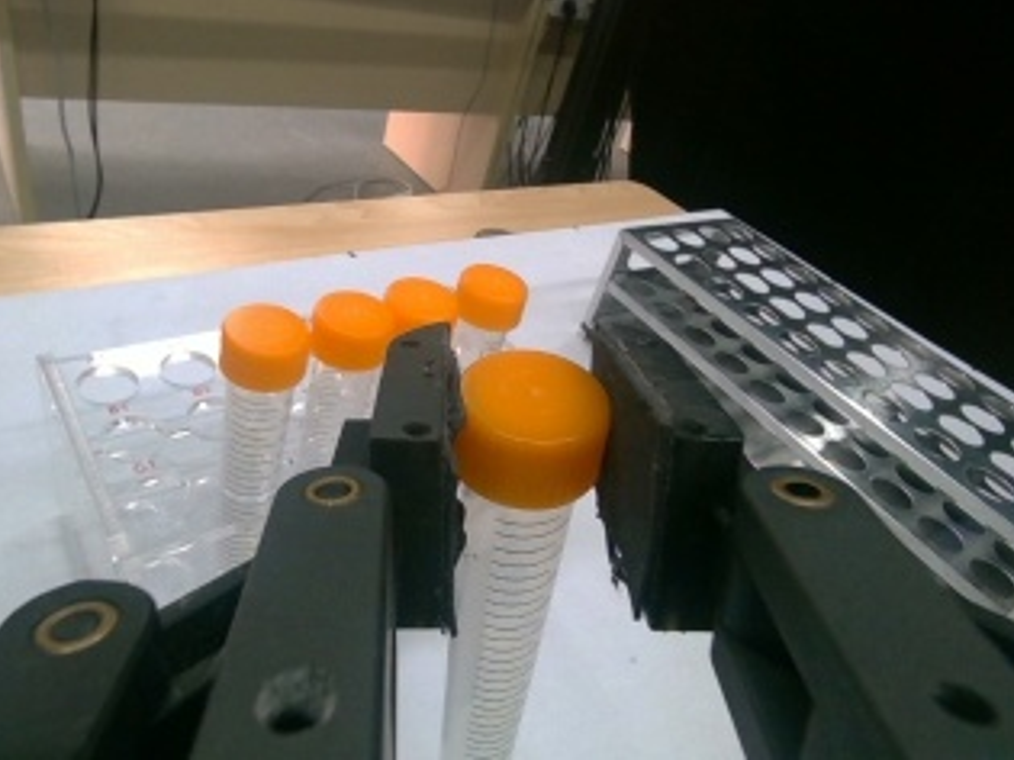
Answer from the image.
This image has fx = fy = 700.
foreground pick, the orange cap at (262, 346) vs the orange-capped tube at (420, 301) ... orange cap
the orange cap at (262, 346) width (real) (cm) ... 1.9
